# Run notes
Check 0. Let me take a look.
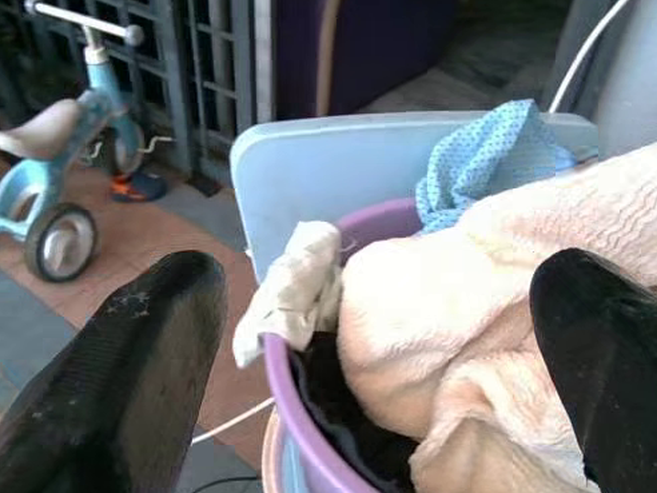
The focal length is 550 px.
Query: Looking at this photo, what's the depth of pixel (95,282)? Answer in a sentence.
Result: That's 115.1 centimetres.
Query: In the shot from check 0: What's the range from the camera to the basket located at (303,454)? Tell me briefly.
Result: Maybe 29.7 centimetres.
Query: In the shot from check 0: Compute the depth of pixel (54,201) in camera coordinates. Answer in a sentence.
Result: The depth is 116.0 centimetres.
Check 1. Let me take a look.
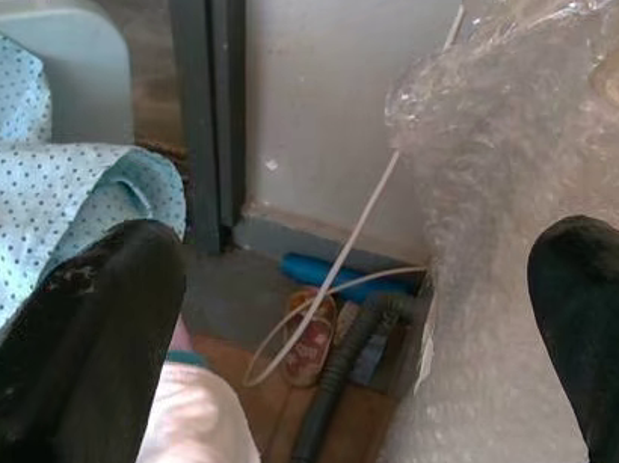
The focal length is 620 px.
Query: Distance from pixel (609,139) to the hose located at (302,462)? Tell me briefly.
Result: ~80.2 centimetres
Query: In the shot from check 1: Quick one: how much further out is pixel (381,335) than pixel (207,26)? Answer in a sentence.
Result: Depth difference is 15.9 centimetres.
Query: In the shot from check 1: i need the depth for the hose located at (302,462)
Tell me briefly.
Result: Around 85.0 centimetres.
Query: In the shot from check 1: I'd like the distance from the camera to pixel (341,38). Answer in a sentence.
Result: Pixel (341,38) sits about 75.2 centimetres away.
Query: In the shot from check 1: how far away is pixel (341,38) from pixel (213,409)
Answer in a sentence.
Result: It's about 58.5 centimetres.
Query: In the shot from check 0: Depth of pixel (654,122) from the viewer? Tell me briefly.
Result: Looks like 81.8 centimetres.
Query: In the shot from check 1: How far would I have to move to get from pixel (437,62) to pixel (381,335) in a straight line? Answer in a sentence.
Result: I get 79.7 centimetres.
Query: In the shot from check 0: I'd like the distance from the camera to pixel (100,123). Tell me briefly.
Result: Roughly 126.2 centimetres.
